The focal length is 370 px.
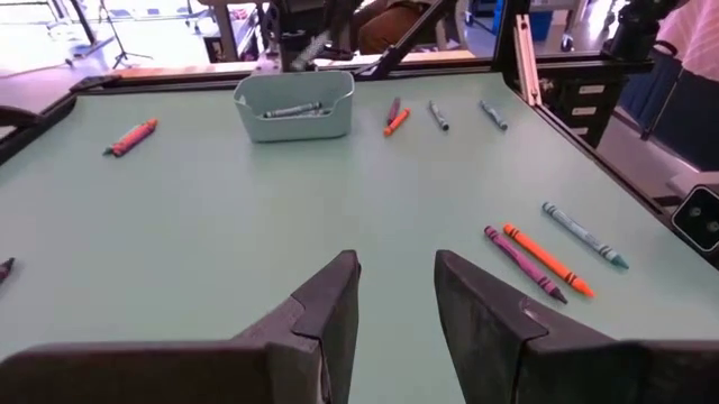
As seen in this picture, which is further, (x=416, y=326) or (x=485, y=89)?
(x=485, y=89)

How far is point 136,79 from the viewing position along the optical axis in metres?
0.64

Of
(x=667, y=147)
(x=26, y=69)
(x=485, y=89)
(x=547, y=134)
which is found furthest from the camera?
(x=26, y=69)

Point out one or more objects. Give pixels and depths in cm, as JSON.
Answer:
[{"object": "pale teal tray", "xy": [293, 107], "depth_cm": 52.8}]

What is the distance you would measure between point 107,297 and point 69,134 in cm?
34.8

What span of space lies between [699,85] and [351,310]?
2.35 meters

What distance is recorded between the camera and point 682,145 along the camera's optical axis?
71.33 inches

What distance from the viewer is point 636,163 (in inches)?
72.32

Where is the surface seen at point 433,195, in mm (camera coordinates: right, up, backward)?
(74, 10, -385)

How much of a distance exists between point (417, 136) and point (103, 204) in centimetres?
37.2

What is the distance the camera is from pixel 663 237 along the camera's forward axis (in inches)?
12.78

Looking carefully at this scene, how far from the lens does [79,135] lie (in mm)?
500

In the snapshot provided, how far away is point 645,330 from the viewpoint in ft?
0.86

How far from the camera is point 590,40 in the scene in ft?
9.83

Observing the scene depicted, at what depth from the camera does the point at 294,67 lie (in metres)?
0.58

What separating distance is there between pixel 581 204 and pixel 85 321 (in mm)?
447

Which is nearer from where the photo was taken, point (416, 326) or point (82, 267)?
point (416, 326)

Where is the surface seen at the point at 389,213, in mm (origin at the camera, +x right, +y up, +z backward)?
(26, -8, -363)
